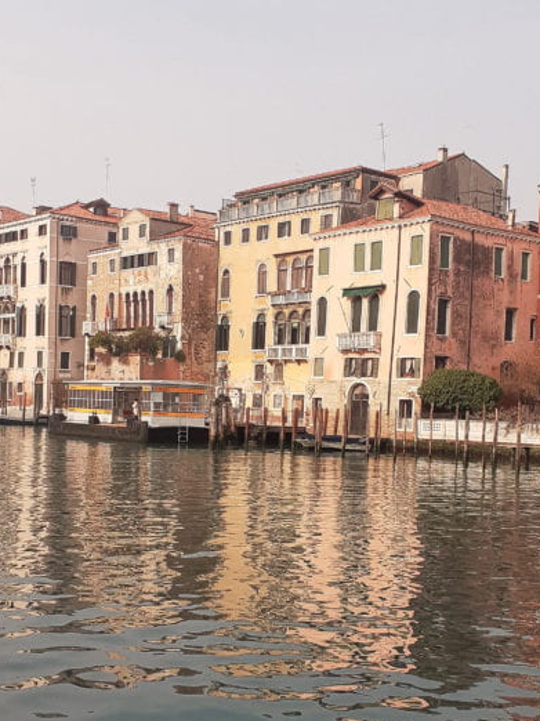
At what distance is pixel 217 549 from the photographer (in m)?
14.5

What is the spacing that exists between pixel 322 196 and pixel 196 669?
39.7 meters

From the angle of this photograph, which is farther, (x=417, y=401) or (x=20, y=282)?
(x=20, y=282)

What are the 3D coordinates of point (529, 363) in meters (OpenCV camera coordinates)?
(9.63, 0.18, 40.73)

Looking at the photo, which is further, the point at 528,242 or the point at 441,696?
the point at 528,242

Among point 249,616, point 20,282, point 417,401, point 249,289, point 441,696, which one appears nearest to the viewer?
point 441,696

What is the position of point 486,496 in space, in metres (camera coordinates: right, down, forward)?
(4.86, 3.08, 24.24)

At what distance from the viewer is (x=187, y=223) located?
56.8m

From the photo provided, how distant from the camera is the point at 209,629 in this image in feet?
30.9

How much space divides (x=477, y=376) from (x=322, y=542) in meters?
23.5

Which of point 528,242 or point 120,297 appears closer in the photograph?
point 528,242

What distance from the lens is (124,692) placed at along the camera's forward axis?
7.20 metres

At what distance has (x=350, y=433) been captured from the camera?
144 ft

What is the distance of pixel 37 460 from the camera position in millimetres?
32285

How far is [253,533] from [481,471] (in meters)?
17.0

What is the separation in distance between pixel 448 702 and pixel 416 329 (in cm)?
3477

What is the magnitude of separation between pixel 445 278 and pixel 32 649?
114 ft

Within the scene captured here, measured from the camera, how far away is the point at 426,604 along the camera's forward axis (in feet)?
36.1

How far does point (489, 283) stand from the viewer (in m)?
42.8

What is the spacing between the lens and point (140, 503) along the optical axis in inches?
810

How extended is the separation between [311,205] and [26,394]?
25036 millimetres

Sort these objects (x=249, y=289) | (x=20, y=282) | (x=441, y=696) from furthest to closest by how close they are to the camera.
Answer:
(x=20, y=282) → (x=249, y=289) → (x=441, y=696)

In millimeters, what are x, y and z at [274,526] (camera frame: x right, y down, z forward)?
(67, 2721, 17298)
